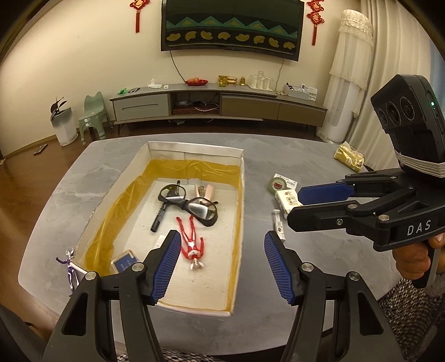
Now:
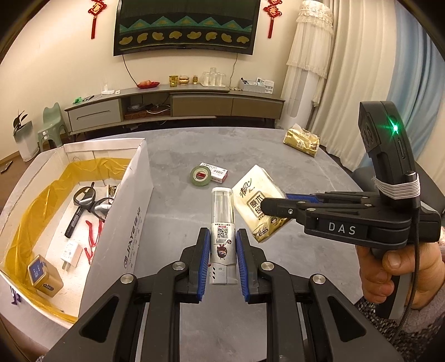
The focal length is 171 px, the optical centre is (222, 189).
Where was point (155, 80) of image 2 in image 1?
[203, 78]
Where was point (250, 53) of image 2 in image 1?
[296, 59]
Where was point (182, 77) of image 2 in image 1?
[230, 78]
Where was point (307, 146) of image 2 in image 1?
[353, 163]
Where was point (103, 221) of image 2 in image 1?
[196, 218]
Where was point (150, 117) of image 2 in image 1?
[198, 114]
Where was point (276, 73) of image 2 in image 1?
[319, 81]
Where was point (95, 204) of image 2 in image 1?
[188, 203]
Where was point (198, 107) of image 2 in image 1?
[246, 109]
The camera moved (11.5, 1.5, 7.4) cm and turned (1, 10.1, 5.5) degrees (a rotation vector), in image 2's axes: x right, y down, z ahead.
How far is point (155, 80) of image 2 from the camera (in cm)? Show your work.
Match in image 1: (203, 78)
Lens distortion: too large to triangulate
Depth by eye ≈ 142.2 cm
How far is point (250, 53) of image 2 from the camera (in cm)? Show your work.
Match in image 1: (296, 59)
Lens distortion: too large to triangulate
Depth by eye ≈ 136.7 cm
